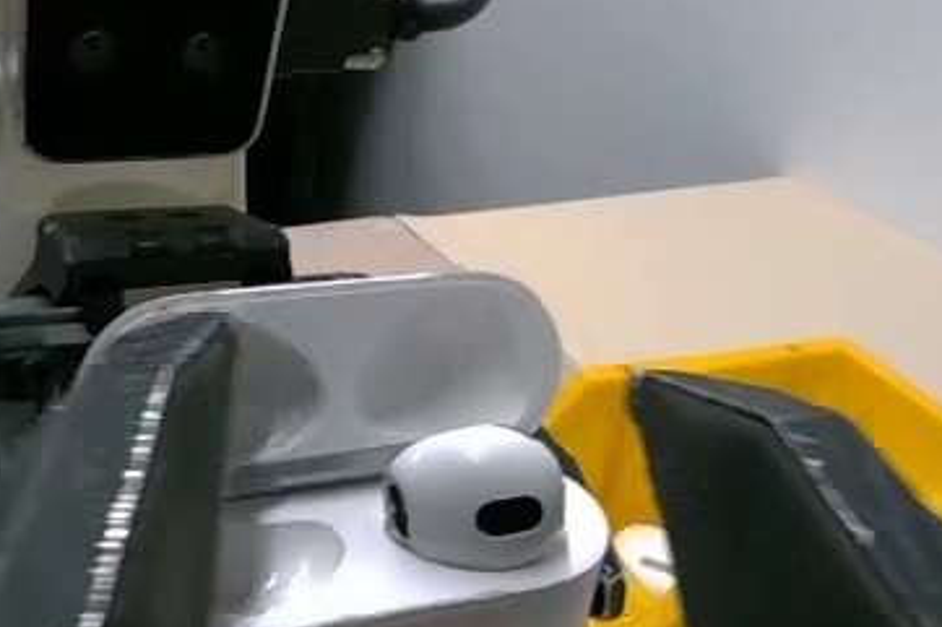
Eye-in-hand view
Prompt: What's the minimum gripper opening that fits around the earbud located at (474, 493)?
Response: roughly 1.8 centimetres

